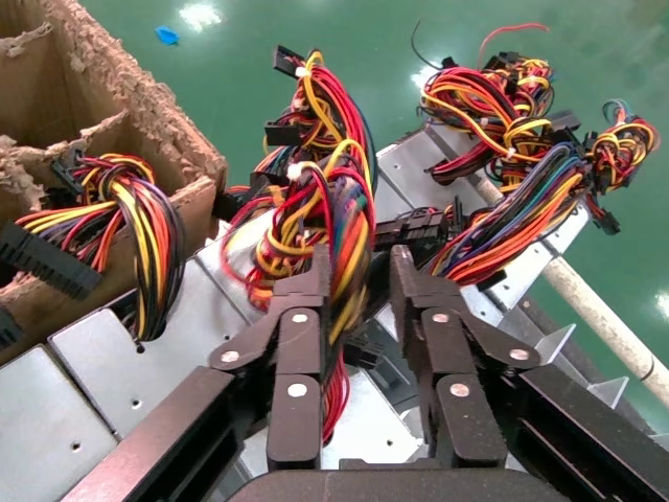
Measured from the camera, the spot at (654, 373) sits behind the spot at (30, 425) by 26 centimetres.
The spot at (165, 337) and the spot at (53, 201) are 11 centimetres apart.
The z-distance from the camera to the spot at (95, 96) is 36 centimetres.
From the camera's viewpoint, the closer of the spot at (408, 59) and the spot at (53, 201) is the spot at (53, 201).
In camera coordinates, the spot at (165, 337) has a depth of 25 centimetres.
